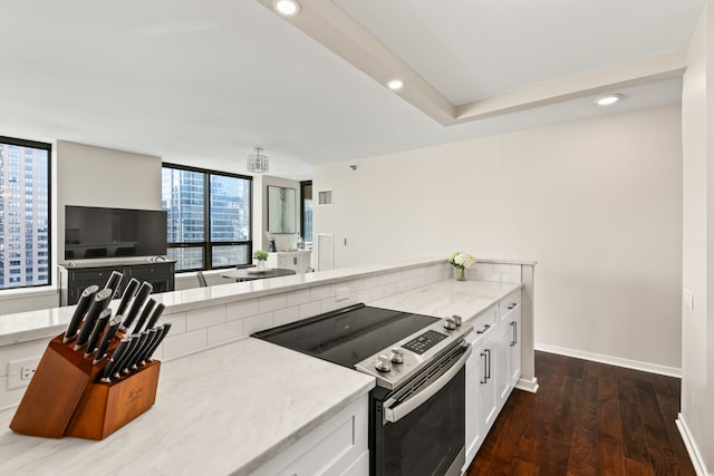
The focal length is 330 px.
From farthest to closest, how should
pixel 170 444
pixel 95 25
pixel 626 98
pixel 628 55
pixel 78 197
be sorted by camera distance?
pixel 78 197
pixel 626 98
pixel 628 55
pixel 95 25
pixel 170 444

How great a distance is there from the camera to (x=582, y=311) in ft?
11.8

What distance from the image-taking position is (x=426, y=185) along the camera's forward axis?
481 centimetres

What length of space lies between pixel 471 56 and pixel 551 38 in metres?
0.50

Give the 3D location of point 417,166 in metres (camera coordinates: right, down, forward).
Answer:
(0.89, -1.05, 4.90)

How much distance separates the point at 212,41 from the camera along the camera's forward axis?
2.14m

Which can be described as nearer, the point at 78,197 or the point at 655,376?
the point at 655,376

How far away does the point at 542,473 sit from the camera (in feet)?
6.17

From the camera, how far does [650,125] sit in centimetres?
323

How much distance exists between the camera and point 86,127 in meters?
3.80

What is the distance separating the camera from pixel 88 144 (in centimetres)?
453

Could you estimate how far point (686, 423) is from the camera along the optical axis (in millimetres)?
2160

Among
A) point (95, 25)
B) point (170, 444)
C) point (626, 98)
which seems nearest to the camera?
point (170, 444)

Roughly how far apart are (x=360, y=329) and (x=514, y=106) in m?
2.53

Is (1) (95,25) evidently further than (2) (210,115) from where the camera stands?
No

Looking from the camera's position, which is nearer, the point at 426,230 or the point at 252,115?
the point at 252,115

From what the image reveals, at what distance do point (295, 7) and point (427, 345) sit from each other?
175cm

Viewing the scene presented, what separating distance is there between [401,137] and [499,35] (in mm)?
2206

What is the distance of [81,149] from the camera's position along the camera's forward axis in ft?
14.8

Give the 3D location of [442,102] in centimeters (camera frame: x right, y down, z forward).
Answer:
(79, -126, 309)

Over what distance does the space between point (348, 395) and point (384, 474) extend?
1.03 ft

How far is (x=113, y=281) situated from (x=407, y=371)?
3.03 feet

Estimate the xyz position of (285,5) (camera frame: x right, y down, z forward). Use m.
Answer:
(-0.36, -1.17, 1.68)
